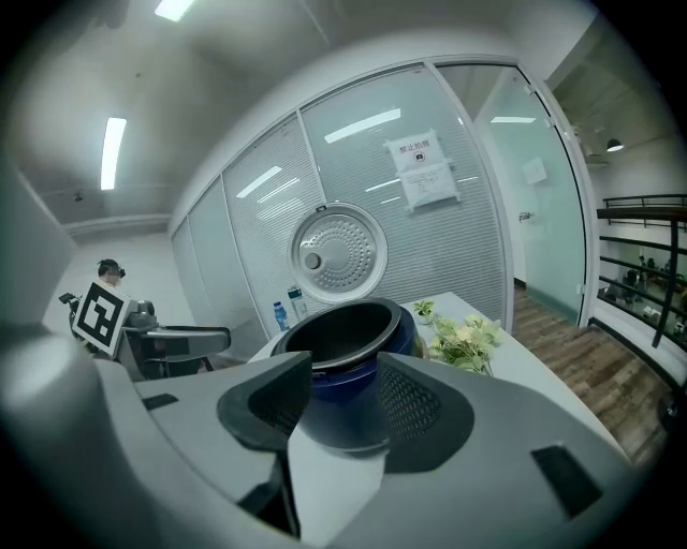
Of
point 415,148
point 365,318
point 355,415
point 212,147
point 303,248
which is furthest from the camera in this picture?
point 212,147

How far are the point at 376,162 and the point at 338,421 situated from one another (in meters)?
1.23

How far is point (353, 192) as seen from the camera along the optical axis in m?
1.03

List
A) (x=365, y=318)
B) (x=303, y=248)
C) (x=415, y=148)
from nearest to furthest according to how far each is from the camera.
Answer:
(x=365, y=318), (x=303, y=248), (x=415, y=148)

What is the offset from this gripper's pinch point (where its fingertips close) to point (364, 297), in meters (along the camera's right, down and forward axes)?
(0.064, 0.008, 0.302)

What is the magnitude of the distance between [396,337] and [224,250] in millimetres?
2025

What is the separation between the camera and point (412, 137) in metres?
0.81

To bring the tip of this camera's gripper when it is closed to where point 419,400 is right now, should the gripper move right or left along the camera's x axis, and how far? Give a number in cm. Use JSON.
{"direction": "right", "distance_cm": 4.5}

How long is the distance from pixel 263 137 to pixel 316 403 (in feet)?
6.20

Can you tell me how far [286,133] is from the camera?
109.1 centimetres

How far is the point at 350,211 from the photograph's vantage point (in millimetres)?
396

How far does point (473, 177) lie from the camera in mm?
759

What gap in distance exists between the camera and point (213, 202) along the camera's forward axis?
61.39 inches

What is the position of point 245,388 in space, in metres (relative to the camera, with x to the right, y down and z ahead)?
(-0.042, 0.050, 0.055)

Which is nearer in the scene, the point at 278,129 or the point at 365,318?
the point at 365,318

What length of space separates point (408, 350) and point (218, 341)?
243 millimetres

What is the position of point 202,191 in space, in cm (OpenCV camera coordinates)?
(-182.0, -107.6, 158.8)

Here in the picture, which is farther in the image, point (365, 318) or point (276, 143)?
point (276, 143)

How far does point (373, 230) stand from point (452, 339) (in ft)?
1.15

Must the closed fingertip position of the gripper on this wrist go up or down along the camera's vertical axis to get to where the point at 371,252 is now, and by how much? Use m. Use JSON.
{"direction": "up", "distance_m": 0.107}

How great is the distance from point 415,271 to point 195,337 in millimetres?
1101

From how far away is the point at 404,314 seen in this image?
0.28 meters

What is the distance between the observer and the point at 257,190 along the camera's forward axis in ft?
4.27

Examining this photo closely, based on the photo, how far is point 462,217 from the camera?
2.783ft

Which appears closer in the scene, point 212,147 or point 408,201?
point 408,201

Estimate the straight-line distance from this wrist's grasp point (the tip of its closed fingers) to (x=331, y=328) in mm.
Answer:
284

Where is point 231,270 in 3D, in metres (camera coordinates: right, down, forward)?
(-1.264, -0.035, 1.646)
